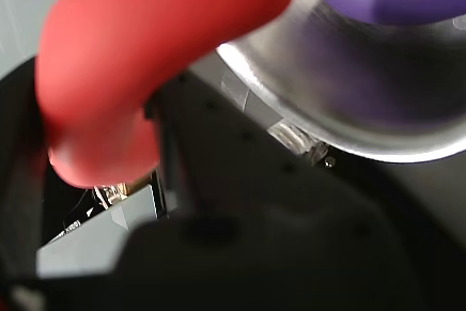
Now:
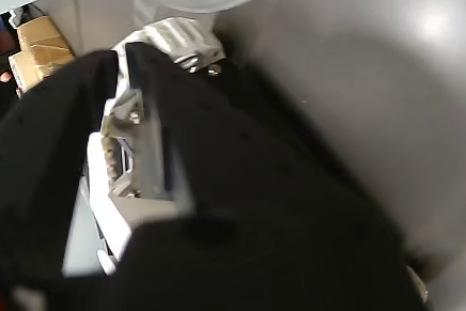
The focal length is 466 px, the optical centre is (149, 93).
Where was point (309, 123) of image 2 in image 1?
[409, 194]
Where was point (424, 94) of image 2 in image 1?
out of view
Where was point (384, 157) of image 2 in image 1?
out of view
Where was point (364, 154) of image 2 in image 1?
[459, 216]
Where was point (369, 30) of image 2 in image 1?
out of view
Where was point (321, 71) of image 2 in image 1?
hidden
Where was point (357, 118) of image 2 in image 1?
[454, 189]
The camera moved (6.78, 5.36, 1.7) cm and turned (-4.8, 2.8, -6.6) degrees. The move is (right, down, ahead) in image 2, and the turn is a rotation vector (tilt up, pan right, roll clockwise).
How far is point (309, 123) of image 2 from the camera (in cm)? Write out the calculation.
Same point in image 1: (409, 194)
Lens distortion: too large to triangulate
Depth by eye ≈ 29.8 cm
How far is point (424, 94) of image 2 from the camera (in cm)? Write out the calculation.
Same point in image 1: out of view, so can't triangulate
Depth by eye ≈ 20.2 cm
